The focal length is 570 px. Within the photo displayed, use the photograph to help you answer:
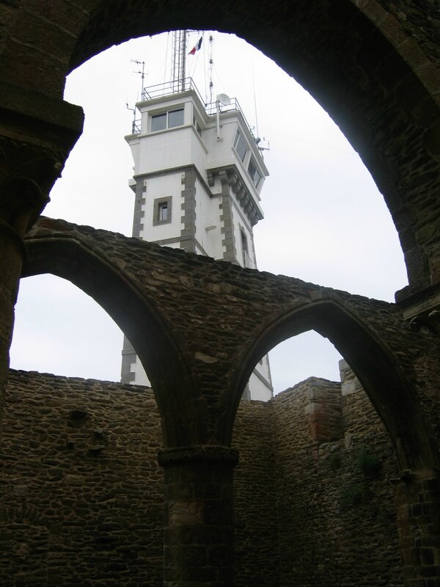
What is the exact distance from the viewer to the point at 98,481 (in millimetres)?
9328

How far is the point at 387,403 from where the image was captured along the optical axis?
784 centimetres

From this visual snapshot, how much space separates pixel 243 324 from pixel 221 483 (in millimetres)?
1961

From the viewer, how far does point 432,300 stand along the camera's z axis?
15.2 feet

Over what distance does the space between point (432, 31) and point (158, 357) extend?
425 cm

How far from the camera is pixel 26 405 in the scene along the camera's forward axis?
9.09 metres

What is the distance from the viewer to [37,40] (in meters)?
2.48

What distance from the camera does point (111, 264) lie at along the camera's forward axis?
6.44 metres

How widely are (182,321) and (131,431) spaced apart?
13.5ft

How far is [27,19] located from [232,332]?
188 inches

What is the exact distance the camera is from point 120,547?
9.13m

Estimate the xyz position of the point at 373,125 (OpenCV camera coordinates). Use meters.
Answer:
(1.36, -1.49, 5.05)

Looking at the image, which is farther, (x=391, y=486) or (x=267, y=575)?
(x=267, y=575)

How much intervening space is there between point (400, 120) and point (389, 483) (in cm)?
601

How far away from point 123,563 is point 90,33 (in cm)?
817

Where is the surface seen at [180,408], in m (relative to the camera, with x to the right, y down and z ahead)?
(-0.45, 1.28, 6.36)

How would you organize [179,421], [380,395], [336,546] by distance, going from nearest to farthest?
[179,421] → [380,395] → [336,546]

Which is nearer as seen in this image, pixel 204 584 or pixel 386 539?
pixel 204 584

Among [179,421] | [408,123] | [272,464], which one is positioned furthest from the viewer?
[272,464]

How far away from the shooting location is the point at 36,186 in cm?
221

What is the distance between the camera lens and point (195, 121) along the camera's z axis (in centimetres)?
2317

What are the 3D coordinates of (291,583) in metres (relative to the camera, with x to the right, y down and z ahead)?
(1.32, 5.35, 10.52)

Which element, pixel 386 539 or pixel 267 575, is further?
pixel 267 575
